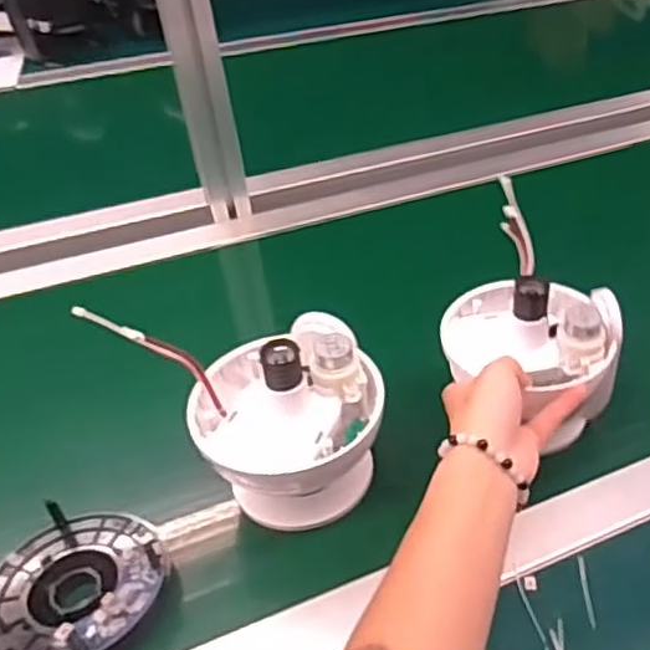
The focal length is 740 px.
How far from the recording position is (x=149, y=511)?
3.407ft

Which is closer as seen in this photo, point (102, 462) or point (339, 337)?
point (339, 337)

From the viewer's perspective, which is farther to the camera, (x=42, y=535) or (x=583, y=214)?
(x=583, y=214)

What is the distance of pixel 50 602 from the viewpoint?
46.1 cm

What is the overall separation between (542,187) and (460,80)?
111.7cm

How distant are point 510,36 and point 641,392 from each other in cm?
124.5

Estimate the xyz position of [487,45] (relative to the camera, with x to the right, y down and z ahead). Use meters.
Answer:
(0.418, -0.719, 1.851)

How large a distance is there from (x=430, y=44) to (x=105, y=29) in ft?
2.98

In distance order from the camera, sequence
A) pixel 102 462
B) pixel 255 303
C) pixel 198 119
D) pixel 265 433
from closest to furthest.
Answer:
pixel 265 433 → pixel 198 119 → pixel 255 303 → pixel 102 462

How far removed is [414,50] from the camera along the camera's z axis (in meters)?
1.91

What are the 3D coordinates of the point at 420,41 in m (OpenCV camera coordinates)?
(0.251, -0.737, 1.903)

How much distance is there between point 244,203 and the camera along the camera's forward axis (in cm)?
78.9

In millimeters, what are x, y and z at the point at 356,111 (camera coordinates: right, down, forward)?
(89, -578, 2006)

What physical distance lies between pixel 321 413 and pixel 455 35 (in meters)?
1.65

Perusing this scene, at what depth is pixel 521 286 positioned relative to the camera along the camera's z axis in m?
0.48

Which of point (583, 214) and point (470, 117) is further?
point (470, 117)

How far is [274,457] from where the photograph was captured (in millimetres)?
446

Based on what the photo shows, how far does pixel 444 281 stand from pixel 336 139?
1059 mm

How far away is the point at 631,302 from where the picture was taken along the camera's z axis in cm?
89.6

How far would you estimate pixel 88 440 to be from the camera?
3.333ft

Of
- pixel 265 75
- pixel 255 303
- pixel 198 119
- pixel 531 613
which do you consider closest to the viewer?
pixel 531 613

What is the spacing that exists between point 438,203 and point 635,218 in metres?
0.29

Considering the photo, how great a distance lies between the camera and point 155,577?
0.45m
